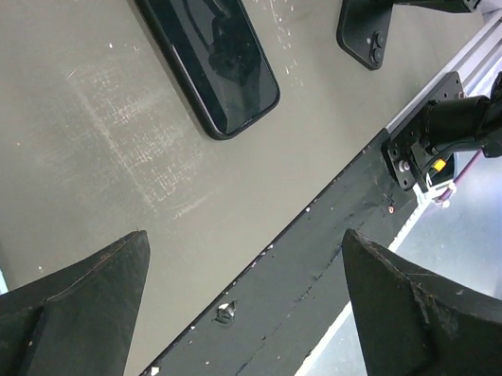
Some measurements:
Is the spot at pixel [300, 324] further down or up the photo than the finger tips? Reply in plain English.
The spot at pixel [300, 324] is further down in the photo.
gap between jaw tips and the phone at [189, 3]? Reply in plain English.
18.3 centimetres from the fingertips.
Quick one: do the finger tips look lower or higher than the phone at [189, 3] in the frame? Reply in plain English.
In the frame, the finger tips appear lower than the phone at [189, 3].
